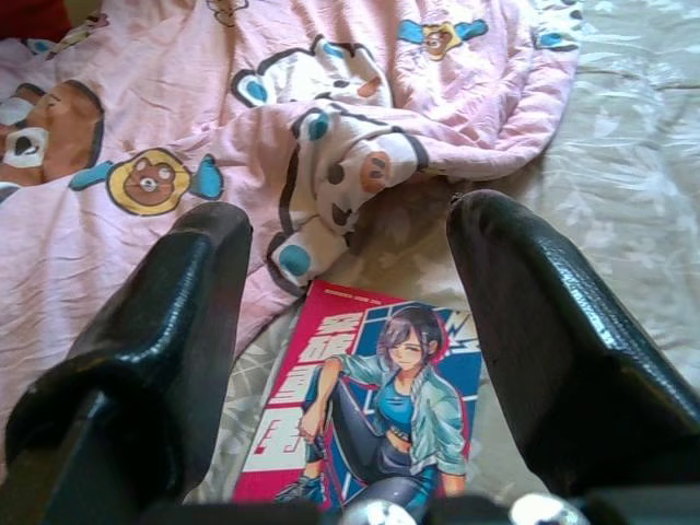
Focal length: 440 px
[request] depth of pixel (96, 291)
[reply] 0.333m
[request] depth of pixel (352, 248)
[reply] 0.385m
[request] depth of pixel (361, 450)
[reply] 0.292m
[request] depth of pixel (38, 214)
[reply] 0.369m
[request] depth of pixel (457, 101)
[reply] 0.458m
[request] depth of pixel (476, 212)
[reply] 0.088m
